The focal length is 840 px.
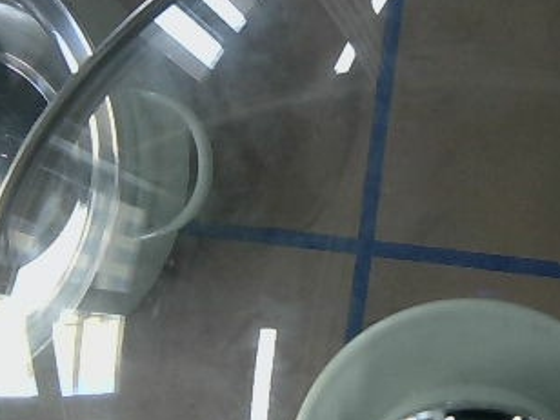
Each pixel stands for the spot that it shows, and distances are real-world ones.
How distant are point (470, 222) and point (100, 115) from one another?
0.964ft

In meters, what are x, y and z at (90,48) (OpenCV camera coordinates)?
(-0.082, -0.071, 0.380)

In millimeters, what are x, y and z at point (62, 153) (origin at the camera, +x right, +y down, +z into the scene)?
(-53, -14, 217)

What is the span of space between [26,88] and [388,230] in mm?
223

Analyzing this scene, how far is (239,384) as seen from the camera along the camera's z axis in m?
0.28

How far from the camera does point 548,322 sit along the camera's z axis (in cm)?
15.6

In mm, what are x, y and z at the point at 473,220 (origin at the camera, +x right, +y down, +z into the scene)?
(110, 6, 470)

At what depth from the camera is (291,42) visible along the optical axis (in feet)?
0.76

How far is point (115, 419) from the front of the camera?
0.25 m

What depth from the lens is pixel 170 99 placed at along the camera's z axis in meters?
0.23

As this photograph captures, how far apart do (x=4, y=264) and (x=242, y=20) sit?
8.4cm

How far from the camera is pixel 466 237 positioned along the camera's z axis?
0.47m

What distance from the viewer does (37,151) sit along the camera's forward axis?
214 mm

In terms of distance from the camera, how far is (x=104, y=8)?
418 millimetres

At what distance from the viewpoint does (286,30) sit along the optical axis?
0.23 m
